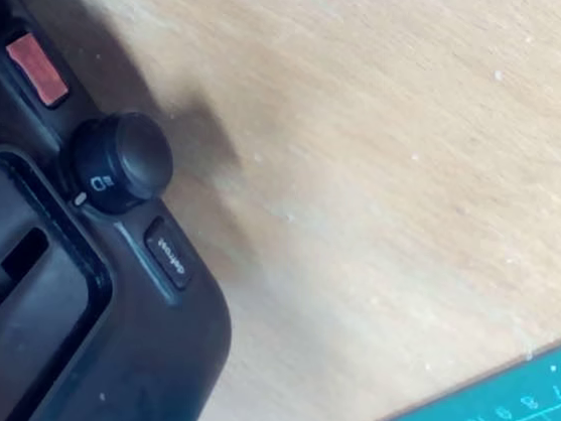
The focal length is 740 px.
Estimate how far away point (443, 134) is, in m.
0.261
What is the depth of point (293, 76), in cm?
27.1
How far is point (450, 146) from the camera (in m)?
0.262
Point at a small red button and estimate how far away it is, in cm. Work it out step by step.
Pixel: (25, 52)
Opposite edges: (17, 39), (59, 101)
Apparent size = sqrt((59 - 17)**2 + (101 - 39)**2) = 75 px
True size ~ 2.4 cm
Distance from the camera = focal length * true size / apparent size = 740 * 2.4 / 75 = 23.7 cm
